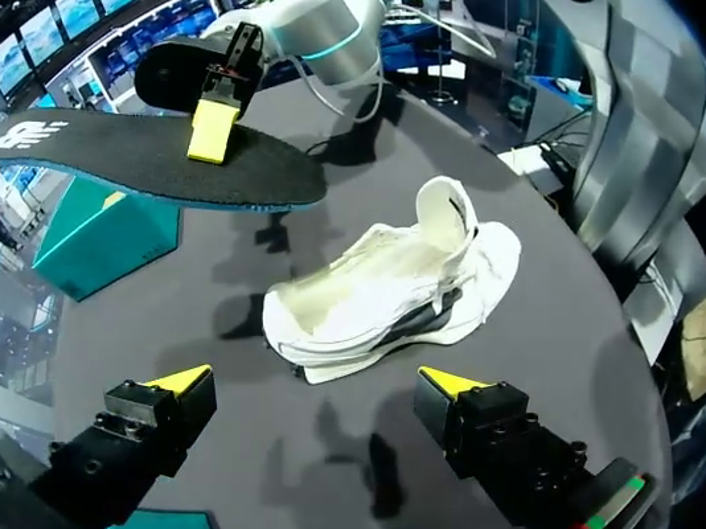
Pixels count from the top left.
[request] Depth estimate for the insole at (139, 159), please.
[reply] 105 millimeters
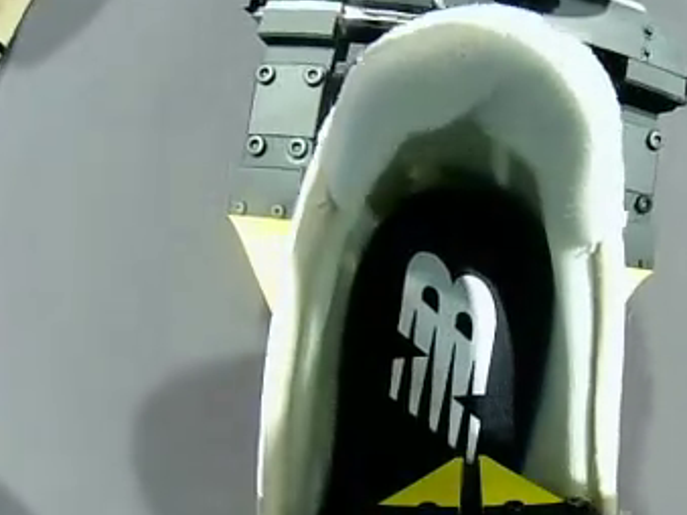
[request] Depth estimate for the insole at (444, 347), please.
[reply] 118 millimeters
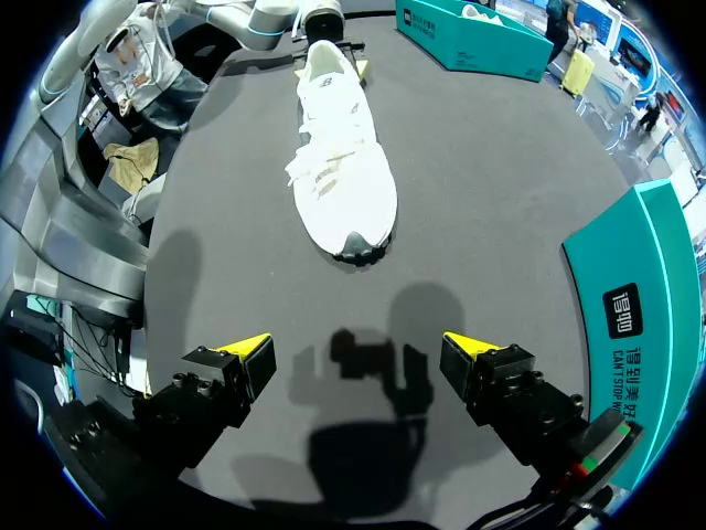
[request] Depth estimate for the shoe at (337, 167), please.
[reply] 203 millimeters
